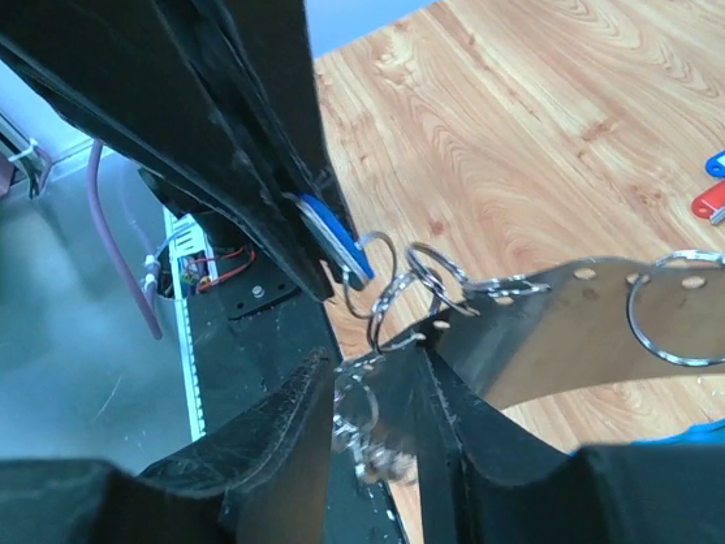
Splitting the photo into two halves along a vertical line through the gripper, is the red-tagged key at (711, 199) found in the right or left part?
right
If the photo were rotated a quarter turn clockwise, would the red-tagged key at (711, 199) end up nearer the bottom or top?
bottom
